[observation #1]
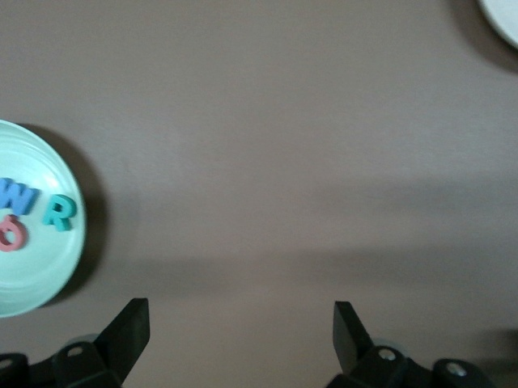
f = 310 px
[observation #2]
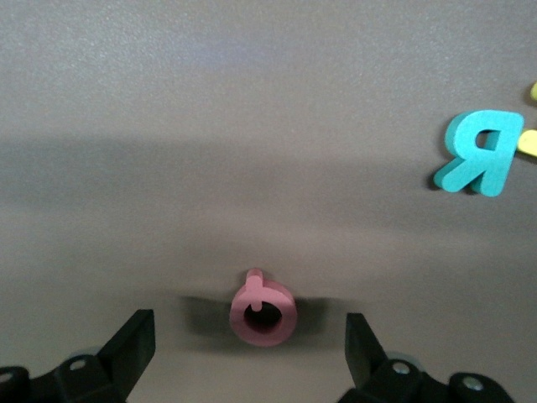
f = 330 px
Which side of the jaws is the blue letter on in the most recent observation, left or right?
Right

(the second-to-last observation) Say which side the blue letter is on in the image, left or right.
Left

